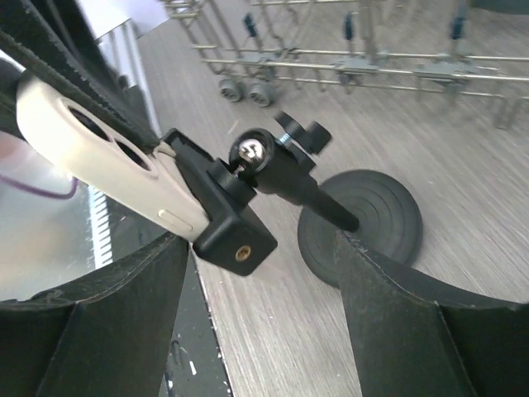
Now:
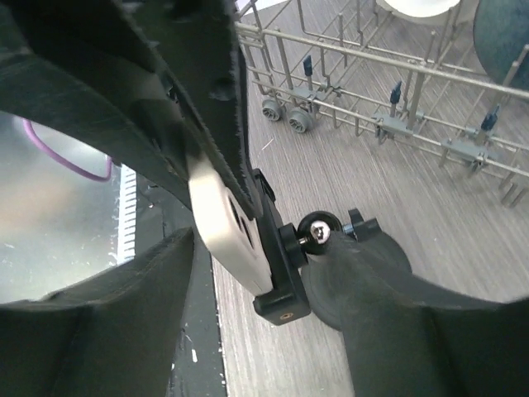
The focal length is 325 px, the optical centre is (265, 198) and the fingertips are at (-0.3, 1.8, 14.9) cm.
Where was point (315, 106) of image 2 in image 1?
[270, 70]
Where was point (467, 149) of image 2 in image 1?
[441, 69]
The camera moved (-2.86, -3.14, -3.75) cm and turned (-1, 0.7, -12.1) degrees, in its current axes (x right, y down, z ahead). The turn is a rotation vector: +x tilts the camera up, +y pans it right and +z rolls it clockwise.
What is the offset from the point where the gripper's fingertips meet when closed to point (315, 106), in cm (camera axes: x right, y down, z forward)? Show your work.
Same point in image 1: (270, 70)
Lens distortion: small
Without the rotation = (270, 70) rotated by (1, -0.7, 12.1) degrees = (294, 67)
Disparity in y = 67 − 106 = -39 px
Pixels from centre = 67 − 198 = -131 px
Depth = (focal length × move down − pixels from centre × move ahead) ÷ disparity = (325 × (-3.14) − (-131) × (-3.75)) ÷ (-39) = (-1020.5 − 491.25) ÷ (-39) = -1511.75 ÷ (-39) = 38.8 cm
Right of the camera = (x − centre x) × depth ÷ focal length = (315 − 265) × 38.8 ÷ 325 = 6.0 cm
Down from the camera = (y − centre y) × depth ÷ focal length = (106 − 198) × 38.8 ÷ 325 = -11.0 cm
Offset = (right, down, depth) − fingertips = (6.0, -11.0, 38.8) − (-0.3, 1.8, 14.9) = (6.3, -12.8, 23.9) cm
Would closing now pinch that exact spot? no
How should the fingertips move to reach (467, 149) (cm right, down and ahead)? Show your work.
Same point in image 1: (441, 69)
Lens distortion: small
Without the rotation = (441, 69) rotated by (1, -0.7, 12.1) degrees = (461, 103)
Disparity in y = 103 − 149 = -46 px
Pixels from centre = 103 − 198 = -95 px
Depth = (focal length × move down − pixels from centre × move ahead) ÷ disparity = (325 × (-3.14) − (-95) × (-3.75)) ÷ (-46) = (-1020.5 − 356.25) ÷ (-46) = -1376.75 ÷ (-46) = 29.9 cm
Right of the camera ≈ 18.8 cm
Down from the camera ≈ -4.6 cm
Offset = (right, down, depth) − fingertips = (18.8, -4.6, 29.9) − (-0.3, 1.8, 14.9) = (19.1, -6.4, 15.0) cm
Would closing now pinch that exact spot? no
